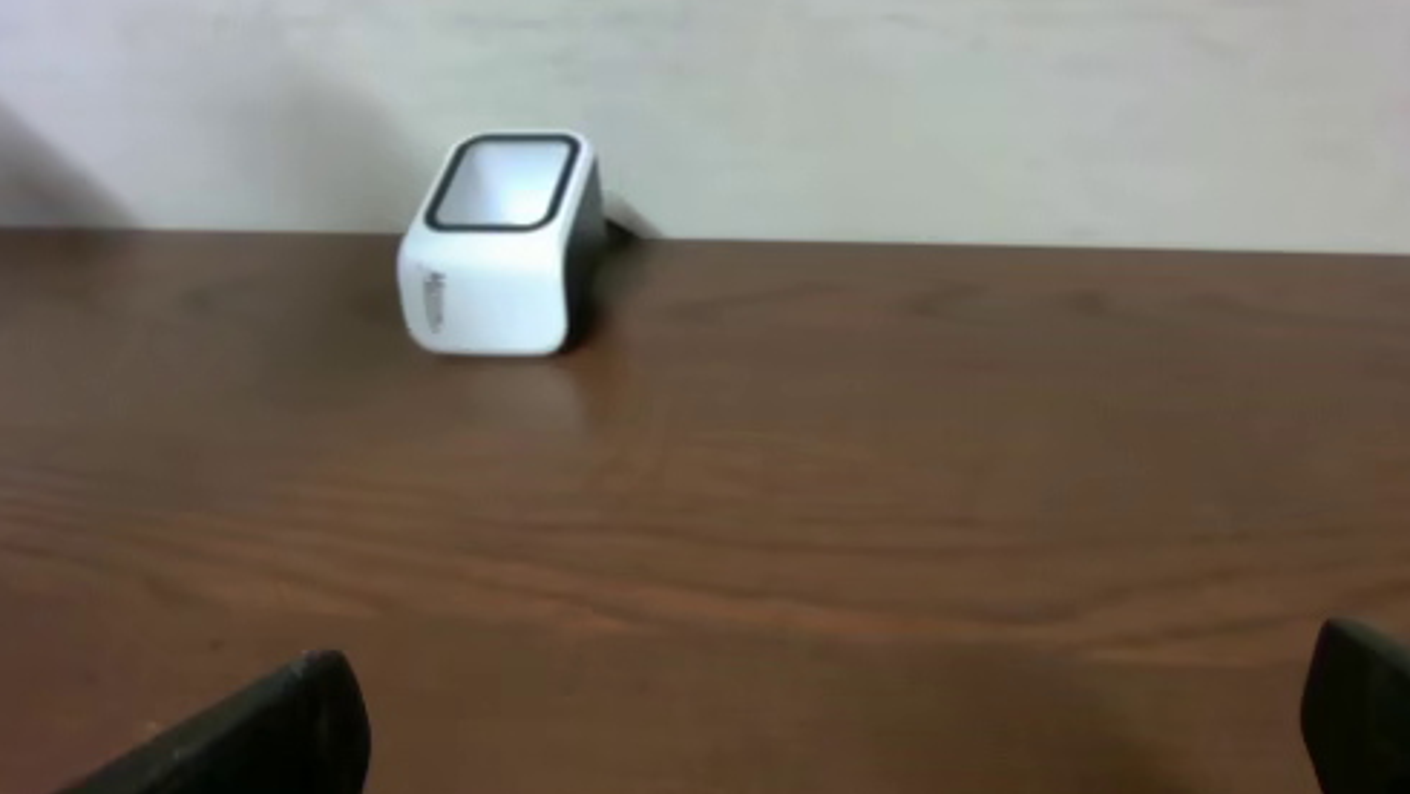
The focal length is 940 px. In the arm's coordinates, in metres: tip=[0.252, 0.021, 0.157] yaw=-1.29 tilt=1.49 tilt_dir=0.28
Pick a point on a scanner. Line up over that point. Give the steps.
Scanner: at (502, 248)
Spot straight below the gripper: below the image
Gap right in the image ~ -0.160 m
Gap up in the image ~ 0.370 m
Image right, in the arm's axes = (cos(yaw), sin(yaw)) = (cos(-1.29), sin(-1.29)) = (0.277, -0.961)
Image up, in the arm's axes = (-sin(yaw), cos(yaw)) = (0.961, 0.277)
Move = gap right * image right + gap up * image up = -0.160 * (0.277, -0.961) + 0.370 * (0.961, 0.277) = (0.311, 0.256) m
New position = tip + move = (0.252, 0.021) + (0.311, 0.256) = (0.563, 0.277) m
Distance to move = sqrt(0.311**2 + 0.256**2) = 0.403 m
Lined up before moving (within 0.02 m)? 0.403 >= 0.02, so no
